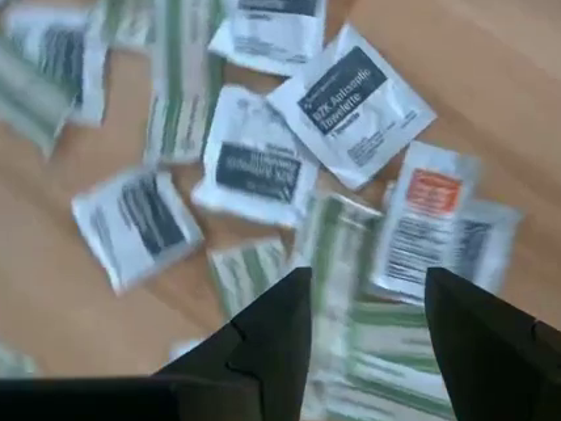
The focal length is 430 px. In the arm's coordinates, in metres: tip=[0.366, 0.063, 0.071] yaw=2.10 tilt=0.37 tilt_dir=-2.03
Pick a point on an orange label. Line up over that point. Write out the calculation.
Orange label: at (433, 189)
Spot straight below the gripper: (396, 244)
Offset right in the picture ≈ 0.015 m
Offset up in the picture ≈ 0.022 m
Picture right, in the arm's axes = (cos(yaw), sin(yaw)) = (cos(2.10), sin(2.10)) = (-0.505, 0.863)
Picture up, in the arm's axes = (-sin(yaw), cos(yaw)) = (-0.863, -0.505)
Move = offset right × picture right + offset up × picture up = 0.015 × (-0.505, 0.863) + 0.022 × (-0.863, -0.505) = (-0.027, 0.002) m
New position = tip + move = (0.366, 0.063) + (-0.027, 0.002) = (0.339, 0.065) m
Distance to move = √((-0.027)² + 0.002²) = 0.027 m
Lined up before moving (within 0.02 m)? 0.027 ≥ 0.02, so no
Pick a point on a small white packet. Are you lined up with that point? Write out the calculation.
Small white packet: at (354, 110)
Spot straight below the gripper: (396, 244)
Offset right in the picture ≈ -0.018 m
Offset up in the picture ≈ 0.057 m
Picture right, in the arm's axes = (cos(yaw), sin(yaw)) = (cos(2.10), sin(2.10)) = (-0.505, 0.863)
Picture up, in the arm's axes = (-sin(yaw), cos(yaw)) = (-0.863, -0.505)
Move = offset right × picture right + offset up × picture up = -0.018 × (-0.505, 0.863) + 0.057 × (-0.863, -0.505) = (-0.040, -0.044) m
New position = tip + move = (0.366, 0.063) + (-0.040, -0.044) = (0.326, 0.019) m
Distance to move = √((-0.040)² + (-0.044)²) = 0.059 m
Lined up (within 0.02 m)? 0.059 ≥ 0.02, so no
